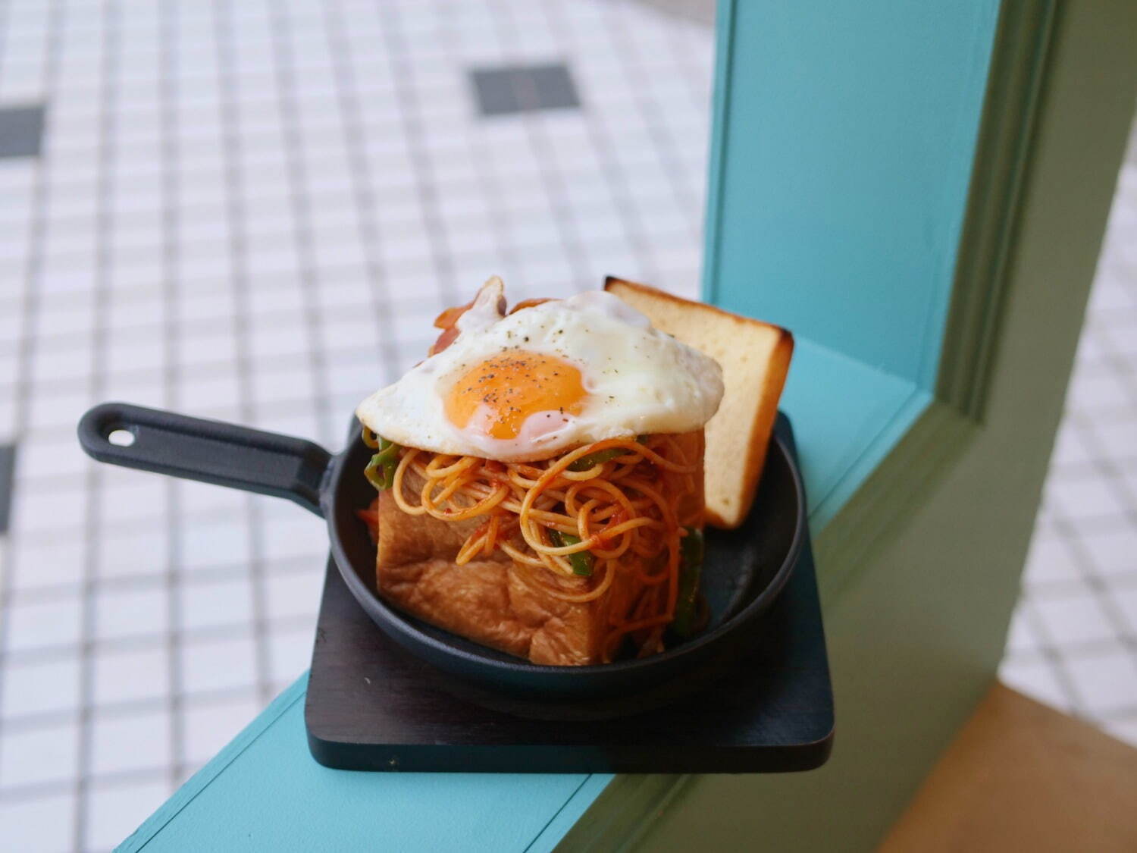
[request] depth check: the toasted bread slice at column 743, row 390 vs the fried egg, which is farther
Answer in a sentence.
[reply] The toasted bread slice is further.
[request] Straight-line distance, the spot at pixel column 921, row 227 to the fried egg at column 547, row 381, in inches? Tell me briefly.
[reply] Best guess: 8 in.
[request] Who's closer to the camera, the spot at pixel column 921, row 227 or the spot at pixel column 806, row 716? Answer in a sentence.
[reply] The spot at pixel column 806, row 716 is in front.
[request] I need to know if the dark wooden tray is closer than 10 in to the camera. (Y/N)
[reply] N
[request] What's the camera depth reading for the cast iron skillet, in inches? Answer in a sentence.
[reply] That's 22 in.
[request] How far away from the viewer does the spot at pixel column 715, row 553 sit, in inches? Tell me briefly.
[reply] 26 in from the camera.
